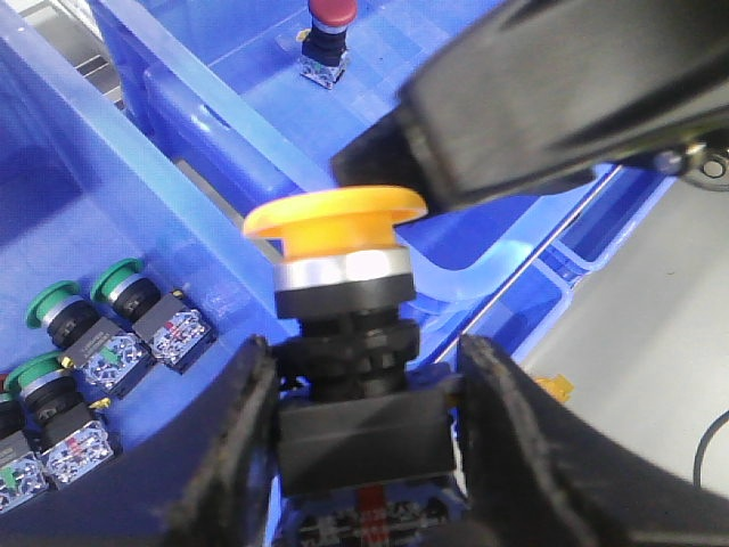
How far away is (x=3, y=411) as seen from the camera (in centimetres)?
32.3

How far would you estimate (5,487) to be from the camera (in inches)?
12.02

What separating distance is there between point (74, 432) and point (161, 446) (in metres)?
0.28

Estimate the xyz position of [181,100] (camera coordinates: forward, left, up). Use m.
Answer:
(0.293, 0.096, 0.077)

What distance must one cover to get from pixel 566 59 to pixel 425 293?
166mm

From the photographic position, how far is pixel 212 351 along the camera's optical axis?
1.234 ft

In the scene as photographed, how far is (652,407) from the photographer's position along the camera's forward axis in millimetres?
1211

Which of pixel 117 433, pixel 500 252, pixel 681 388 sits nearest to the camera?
pixel 500 252

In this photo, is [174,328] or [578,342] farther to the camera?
[578,342]

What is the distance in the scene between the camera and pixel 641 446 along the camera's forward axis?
1.17 m

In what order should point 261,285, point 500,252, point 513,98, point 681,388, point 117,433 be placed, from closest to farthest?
point 513,98
point 261,285
point 500,252
point 117,433
point 681,388

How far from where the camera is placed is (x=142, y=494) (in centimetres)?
6.6

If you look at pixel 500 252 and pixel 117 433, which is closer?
pixel 500 252

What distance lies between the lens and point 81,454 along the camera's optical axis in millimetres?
316

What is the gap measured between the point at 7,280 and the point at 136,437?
5.60 inches

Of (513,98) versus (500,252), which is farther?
(500,252)

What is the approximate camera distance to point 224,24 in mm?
459

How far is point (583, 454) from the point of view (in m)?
0.08

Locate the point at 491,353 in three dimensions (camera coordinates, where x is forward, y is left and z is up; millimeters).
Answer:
(113, -26, -21)

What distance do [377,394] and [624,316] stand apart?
136.8cm

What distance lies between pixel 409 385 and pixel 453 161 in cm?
4.6

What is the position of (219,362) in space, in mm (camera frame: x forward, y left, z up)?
(375, 98, -77)

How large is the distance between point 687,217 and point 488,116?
161.5 cm
